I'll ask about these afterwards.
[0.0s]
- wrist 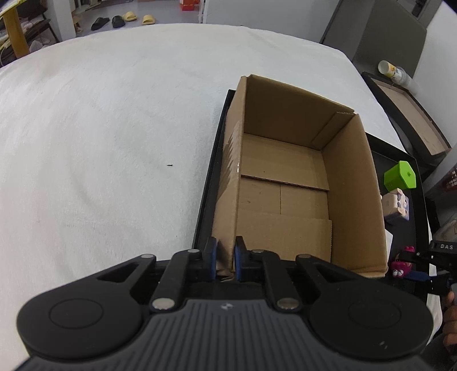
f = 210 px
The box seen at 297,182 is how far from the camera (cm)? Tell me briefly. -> About 26.7 cm from the camera.
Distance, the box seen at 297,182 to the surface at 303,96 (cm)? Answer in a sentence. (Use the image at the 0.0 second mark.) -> My estimate is 11.1 cm.
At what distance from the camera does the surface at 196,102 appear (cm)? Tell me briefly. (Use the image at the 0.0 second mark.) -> 33.0 cm from the camera.
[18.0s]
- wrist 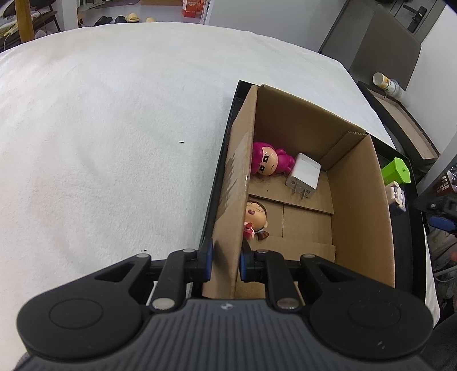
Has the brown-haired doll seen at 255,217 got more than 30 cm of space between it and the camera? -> no
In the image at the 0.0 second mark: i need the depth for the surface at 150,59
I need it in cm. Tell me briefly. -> Approximately 37.5 cm.
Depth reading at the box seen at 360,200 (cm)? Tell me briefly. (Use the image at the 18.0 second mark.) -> About 21.2 cm.
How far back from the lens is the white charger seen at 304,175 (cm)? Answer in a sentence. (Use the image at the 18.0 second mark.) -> The depth is 24.7 cm.
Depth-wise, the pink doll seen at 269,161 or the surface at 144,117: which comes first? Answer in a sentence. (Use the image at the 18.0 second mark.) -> Pretty sure it's the pink doll seen at 269,161.
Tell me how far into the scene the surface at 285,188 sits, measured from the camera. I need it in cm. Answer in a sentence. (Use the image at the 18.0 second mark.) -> It's roughly 25.6 cm from the lens.
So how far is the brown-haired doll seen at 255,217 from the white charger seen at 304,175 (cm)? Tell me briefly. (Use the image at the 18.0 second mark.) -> roughly 9.2 cm
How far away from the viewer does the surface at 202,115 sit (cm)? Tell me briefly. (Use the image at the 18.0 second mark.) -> 30.0 cm.
